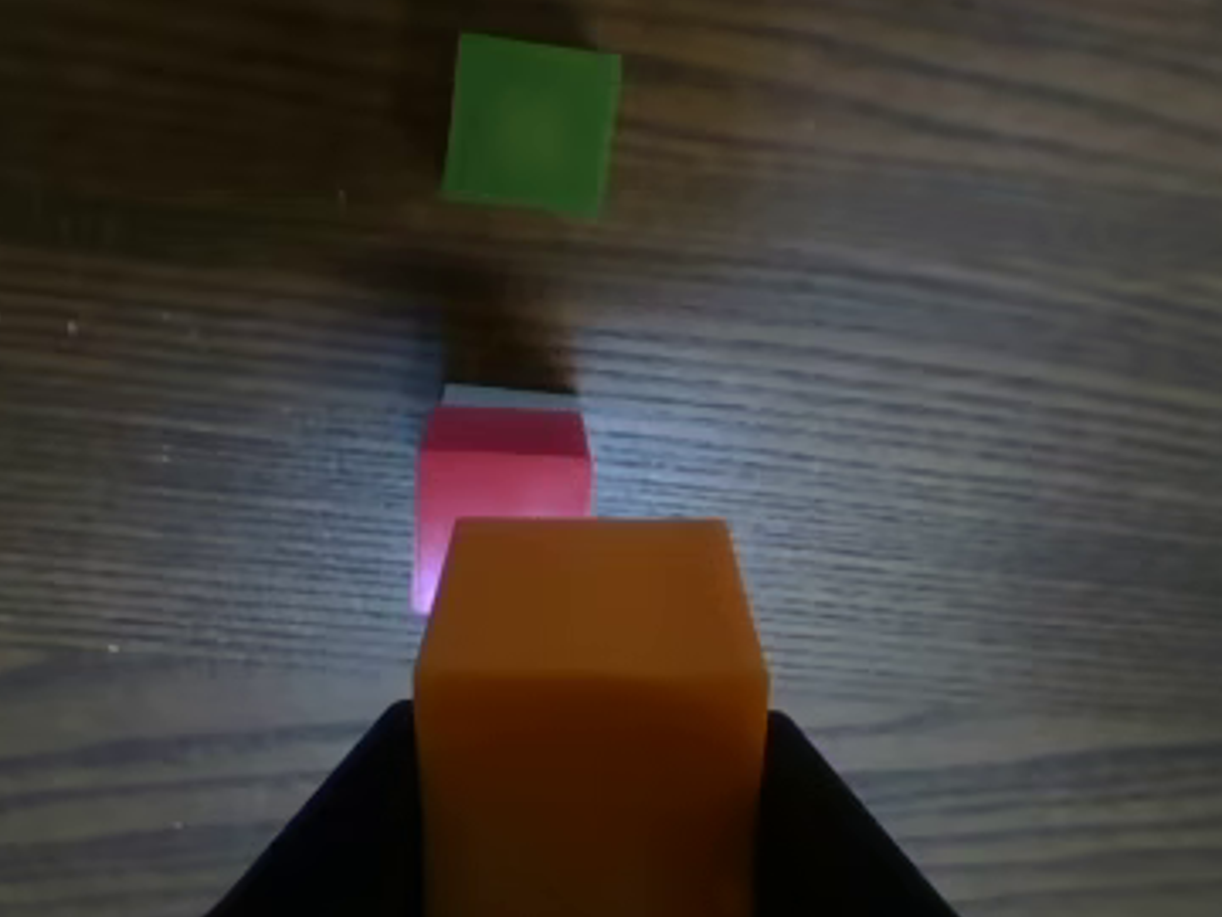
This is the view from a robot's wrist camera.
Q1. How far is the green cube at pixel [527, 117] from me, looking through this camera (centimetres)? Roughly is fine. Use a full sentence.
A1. The distance from the camera to the green cube at pixel [527, 117] is 17 cm.

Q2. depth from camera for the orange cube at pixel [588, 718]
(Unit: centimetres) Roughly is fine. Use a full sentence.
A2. The estimated depth of the orange cube at pixel [588, 718] from the camera is 8 cm.

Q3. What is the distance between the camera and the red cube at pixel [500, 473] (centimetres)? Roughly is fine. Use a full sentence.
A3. Looking through the camera, the red cube at pixel [500, 473] is about 16 cm away.

